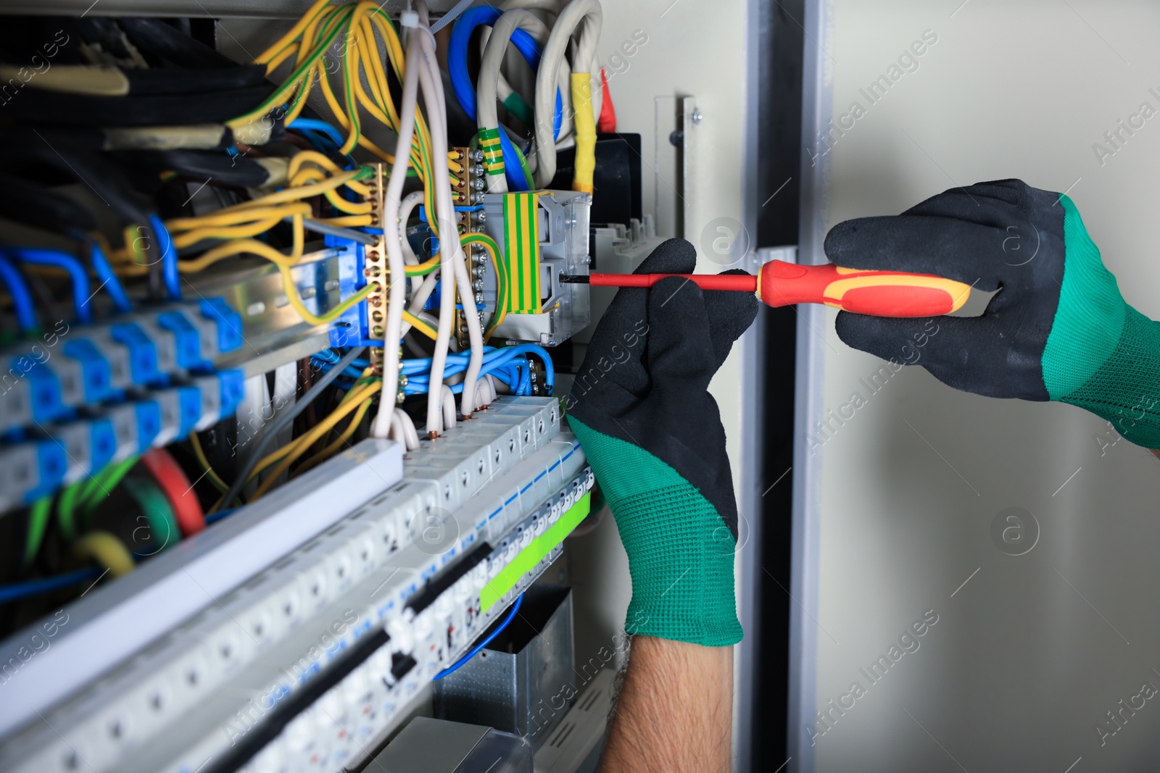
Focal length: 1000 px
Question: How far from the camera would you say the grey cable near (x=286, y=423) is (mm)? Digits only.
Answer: 480

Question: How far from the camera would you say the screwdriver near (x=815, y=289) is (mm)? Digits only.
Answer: 523

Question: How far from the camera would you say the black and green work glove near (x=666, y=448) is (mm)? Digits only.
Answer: 536

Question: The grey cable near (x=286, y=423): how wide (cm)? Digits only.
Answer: 0.7

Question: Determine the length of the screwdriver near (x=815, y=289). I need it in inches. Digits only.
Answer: 8.4

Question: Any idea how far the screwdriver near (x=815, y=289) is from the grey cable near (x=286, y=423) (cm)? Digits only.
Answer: 27.6

